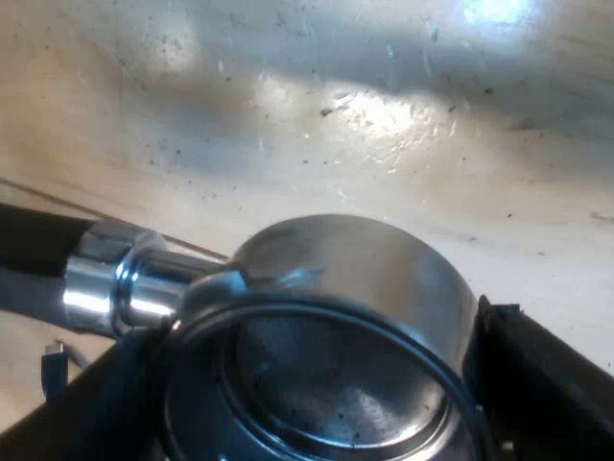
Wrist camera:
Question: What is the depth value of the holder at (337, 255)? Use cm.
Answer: The camera is 10.3 cm from the holder at (337, 255).

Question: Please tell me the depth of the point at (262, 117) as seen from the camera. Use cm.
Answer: Close to 23.6 cm.

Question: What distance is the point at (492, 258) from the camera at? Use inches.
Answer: It's 8.8 in away.

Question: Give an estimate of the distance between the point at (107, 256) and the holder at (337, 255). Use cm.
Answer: My estimate is 5.6 cm.

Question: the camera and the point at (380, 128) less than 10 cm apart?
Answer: no

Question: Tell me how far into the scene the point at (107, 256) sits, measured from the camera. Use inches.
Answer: 5.1 in, roughly.

